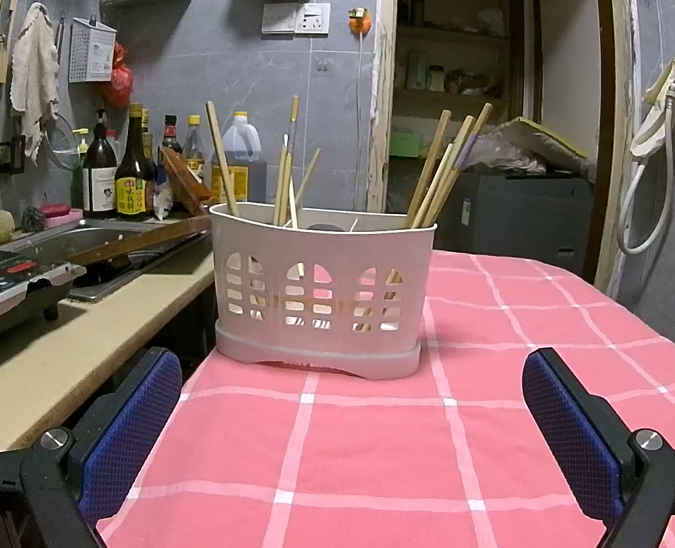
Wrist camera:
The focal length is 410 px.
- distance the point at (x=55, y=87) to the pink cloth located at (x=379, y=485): 938 mm
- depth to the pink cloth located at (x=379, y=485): 212 mm
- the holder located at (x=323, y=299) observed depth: 315 mm
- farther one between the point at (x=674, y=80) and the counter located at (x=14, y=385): The point at (x=674, y=80)
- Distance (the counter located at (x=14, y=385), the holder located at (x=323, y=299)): 266 mm
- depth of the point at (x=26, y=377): 253 mm
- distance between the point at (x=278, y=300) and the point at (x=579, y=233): 1427 mm
